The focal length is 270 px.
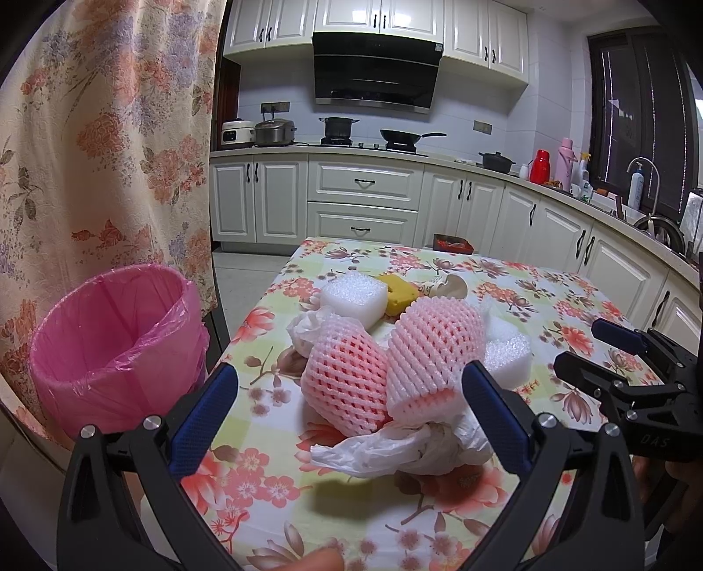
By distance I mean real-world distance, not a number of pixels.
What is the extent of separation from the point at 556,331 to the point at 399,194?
1464 millimetres

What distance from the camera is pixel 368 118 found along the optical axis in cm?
185.1

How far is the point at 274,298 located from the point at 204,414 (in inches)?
12.48

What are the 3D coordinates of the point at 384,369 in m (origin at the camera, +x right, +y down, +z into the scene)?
(0.029, 0.067, 0.220)

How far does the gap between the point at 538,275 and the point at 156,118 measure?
88.9cm

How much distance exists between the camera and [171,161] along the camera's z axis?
1.356 feet

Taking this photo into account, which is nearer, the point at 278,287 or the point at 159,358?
the point at 159,358

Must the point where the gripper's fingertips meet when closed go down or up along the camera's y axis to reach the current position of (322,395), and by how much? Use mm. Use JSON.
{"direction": "down", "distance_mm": 48}

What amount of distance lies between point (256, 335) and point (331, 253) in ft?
0.90

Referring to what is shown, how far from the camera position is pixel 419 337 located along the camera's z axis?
18.2cm

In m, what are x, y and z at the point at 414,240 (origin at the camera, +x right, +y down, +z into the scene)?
(0.442, -0.332, 1.791)

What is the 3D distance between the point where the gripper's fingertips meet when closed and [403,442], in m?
0.08

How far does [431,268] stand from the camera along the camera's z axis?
20.26 inches

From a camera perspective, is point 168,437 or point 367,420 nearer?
point 168,437

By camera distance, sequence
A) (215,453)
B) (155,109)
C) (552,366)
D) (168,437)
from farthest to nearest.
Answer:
(155,109) > (552,366) > (215,453) > (168,437)

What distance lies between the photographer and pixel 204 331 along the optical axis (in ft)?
1.00

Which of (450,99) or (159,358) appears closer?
(159,358)

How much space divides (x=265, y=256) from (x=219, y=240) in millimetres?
407

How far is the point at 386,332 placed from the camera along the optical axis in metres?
0.34

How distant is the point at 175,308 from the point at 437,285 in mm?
315

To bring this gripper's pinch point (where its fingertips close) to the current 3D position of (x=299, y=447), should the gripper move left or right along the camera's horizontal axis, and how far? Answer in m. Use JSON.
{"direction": "left", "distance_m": 0.043}

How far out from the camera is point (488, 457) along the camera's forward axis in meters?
0.16

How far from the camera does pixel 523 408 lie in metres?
0.07

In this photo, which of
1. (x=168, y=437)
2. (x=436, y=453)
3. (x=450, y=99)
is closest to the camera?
(x=168, y=437)

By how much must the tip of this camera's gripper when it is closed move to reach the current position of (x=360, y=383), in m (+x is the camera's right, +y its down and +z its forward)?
(0.008, 0.038, 0.070)

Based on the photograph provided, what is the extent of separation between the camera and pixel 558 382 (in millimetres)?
257

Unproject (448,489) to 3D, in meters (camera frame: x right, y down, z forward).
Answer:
(0.080, 0.163, 0.165)
